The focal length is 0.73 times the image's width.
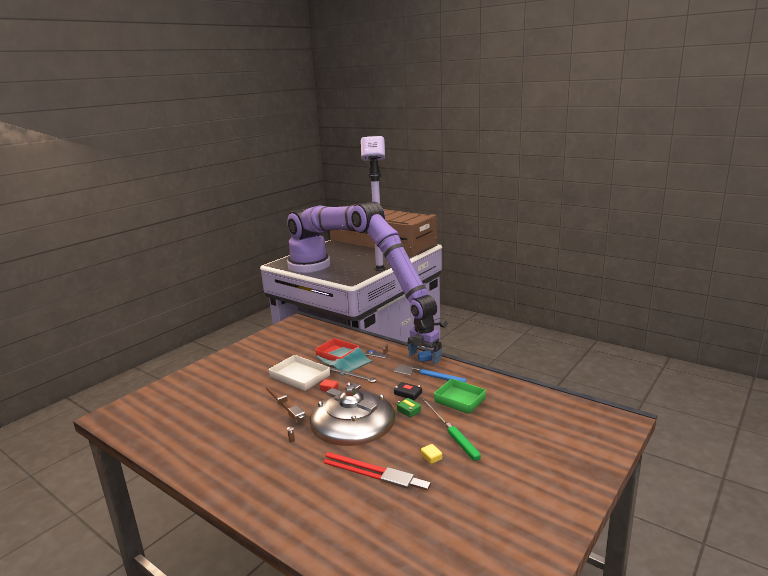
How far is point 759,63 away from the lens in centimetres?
281.2

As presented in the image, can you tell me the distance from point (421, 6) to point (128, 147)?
212.0 centimetres

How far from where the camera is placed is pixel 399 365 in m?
2.03

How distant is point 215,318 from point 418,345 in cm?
262.5

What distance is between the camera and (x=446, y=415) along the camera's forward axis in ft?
5.69

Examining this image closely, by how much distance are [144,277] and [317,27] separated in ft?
7.62

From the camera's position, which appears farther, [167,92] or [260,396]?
[167,92]

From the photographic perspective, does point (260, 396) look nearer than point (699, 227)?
Yes

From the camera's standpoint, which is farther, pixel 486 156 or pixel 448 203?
pixel 448 203

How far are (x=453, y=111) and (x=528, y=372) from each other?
6.036 feet

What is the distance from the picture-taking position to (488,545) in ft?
4.12

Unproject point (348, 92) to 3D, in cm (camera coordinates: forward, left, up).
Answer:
(441.5, 27.7, 152.3)

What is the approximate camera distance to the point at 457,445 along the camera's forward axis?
159.4cm

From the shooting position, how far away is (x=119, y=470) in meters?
1.88

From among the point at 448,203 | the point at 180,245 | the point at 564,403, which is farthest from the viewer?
the point at 448,203

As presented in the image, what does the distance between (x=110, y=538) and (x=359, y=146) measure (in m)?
3.20

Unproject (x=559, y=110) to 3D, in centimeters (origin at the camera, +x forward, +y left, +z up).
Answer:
(347.7, -107.7, 108.9)

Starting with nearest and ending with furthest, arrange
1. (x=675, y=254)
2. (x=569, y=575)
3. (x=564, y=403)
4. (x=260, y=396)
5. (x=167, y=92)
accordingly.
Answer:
(x=569, y=575) < (x=564, y=403) < (x=260, y=396) < (x=675, y=254) < (x=167, y=92)

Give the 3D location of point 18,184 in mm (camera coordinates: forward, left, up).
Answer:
(3030, 1955, 554)

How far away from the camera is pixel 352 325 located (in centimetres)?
240.0

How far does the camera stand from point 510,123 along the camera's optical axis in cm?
369.4

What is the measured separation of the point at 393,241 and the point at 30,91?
2310mm

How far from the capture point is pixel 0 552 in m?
2.32
